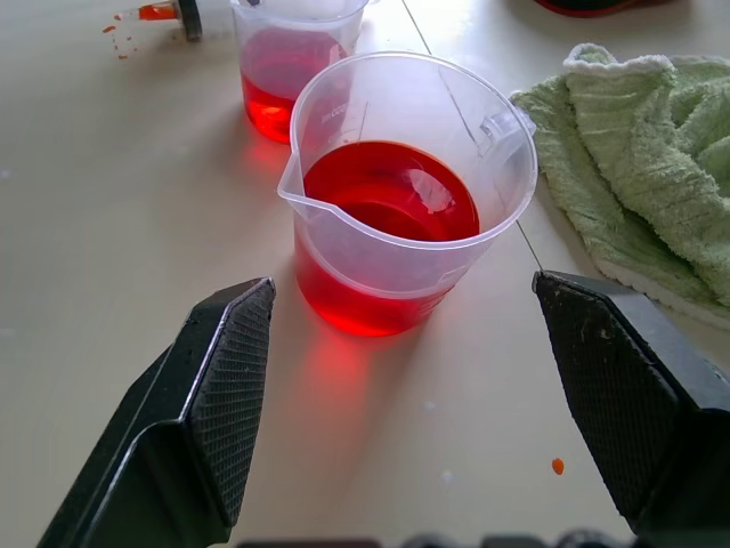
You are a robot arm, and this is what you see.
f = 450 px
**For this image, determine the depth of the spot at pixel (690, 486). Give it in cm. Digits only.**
6.2

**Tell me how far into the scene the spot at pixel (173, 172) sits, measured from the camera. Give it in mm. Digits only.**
277

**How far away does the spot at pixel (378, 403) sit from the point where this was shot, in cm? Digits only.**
23.3

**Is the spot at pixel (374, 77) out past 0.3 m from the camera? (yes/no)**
no

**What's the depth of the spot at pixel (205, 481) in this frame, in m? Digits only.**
0.064

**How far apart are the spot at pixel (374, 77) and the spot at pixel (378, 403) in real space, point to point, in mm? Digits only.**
153

